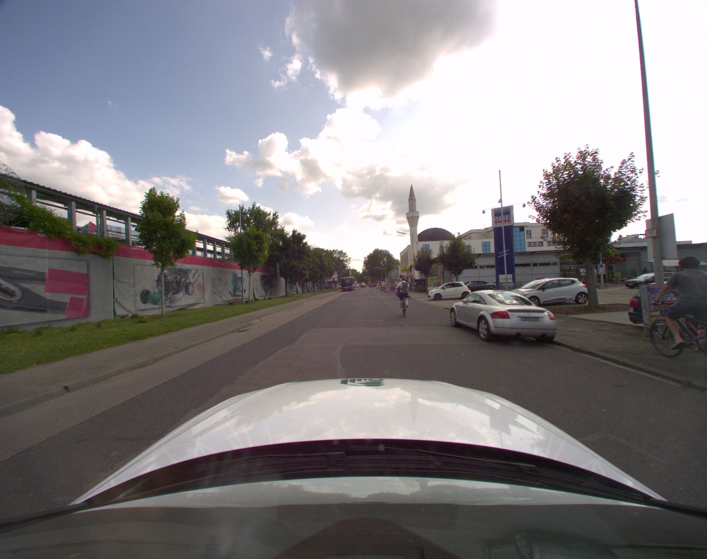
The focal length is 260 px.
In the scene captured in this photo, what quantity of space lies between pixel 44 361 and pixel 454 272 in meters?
30.5

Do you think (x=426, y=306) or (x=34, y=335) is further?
(x=426, y=306)

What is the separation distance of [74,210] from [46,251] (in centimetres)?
293

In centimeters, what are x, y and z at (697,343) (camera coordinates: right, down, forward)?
(577, 110, 450)

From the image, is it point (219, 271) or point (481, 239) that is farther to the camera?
point (481, 239)

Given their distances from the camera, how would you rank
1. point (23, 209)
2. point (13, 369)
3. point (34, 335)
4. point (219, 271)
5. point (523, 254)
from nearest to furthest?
point (13, 369) < point (34, 335) < point (23, 209) < point (219, 271) < point (523, 254)

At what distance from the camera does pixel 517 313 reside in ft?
21.3

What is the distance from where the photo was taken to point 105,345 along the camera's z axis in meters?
8.11

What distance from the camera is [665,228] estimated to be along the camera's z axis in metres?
6.09

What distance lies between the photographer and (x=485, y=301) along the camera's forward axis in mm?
7404

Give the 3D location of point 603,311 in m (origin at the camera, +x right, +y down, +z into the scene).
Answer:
(10.40, 1.39, 11.25)

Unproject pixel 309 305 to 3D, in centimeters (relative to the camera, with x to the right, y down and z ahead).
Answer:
(-434, 242, 2371)

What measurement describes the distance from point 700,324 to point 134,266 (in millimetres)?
21470

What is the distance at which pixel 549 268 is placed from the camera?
122ft

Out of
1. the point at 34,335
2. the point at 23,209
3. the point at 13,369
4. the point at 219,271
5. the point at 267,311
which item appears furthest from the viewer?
the point at 219,271

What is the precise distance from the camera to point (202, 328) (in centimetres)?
1150

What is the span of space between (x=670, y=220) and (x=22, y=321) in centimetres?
2054

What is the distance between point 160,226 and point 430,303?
58.1 feet

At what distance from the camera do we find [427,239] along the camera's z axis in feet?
249

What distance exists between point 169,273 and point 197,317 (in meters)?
6.36

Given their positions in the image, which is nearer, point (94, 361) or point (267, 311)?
point (94, 361)

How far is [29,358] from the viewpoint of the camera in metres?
6.53

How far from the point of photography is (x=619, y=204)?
10.8 metres
